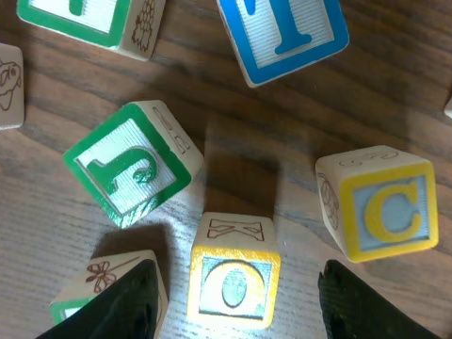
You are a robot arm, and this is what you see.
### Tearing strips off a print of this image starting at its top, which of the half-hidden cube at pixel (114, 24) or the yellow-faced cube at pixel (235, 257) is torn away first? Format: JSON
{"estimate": "the half-hidden cube"}

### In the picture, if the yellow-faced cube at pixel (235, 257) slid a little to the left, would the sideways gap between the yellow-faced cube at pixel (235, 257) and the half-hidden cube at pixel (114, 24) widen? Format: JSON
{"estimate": "no"}

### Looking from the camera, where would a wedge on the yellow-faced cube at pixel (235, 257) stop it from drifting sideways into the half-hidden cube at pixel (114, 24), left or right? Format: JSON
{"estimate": "left"}

